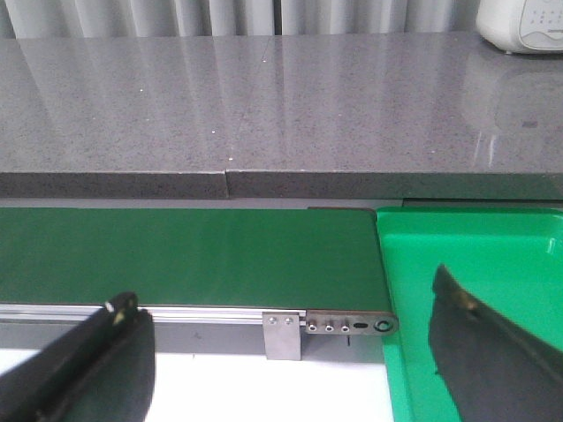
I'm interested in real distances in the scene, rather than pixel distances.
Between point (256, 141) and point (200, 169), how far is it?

9.9 centimeters.

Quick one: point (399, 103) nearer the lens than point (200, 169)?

Nope.

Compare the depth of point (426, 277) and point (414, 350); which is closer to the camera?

Point (414, 350).

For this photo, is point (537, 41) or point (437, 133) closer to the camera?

Point (437, 133).

